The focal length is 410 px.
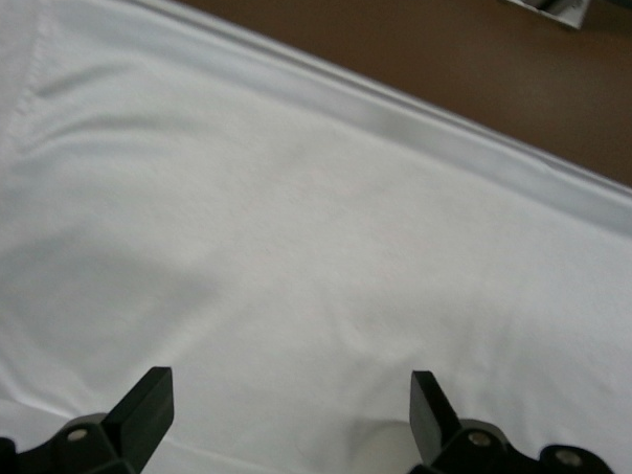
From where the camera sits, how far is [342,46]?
14.05 inches

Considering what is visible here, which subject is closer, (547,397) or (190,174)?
(190,174)

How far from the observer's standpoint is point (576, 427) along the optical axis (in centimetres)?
37.4

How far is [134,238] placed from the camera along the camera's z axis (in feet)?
1.14

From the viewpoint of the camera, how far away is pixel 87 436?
0.10 m

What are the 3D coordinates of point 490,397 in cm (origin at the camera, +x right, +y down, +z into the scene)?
(16.0, 14.7, 36.8)

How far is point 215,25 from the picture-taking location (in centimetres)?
34.7

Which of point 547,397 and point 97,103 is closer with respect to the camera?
point 97,103

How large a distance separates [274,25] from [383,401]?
1.136 ft

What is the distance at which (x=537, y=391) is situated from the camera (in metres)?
0.37

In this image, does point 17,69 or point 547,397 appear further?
point 547,397

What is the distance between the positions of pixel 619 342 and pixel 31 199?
0.54 m

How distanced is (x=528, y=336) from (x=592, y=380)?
0.08 metres

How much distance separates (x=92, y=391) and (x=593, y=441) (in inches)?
17.93

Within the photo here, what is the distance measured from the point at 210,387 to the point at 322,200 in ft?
0.62

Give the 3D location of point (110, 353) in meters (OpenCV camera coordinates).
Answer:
(-0.176, 0.100, 0.347)

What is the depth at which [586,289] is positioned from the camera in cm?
37.3

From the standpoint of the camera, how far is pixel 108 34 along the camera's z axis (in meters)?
0.34

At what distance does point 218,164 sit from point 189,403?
0.684 feet

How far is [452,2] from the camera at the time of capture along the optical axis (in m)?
0.36

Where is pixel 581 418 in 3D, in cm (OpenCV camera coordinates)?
(24.7, 16.9, 37.4)
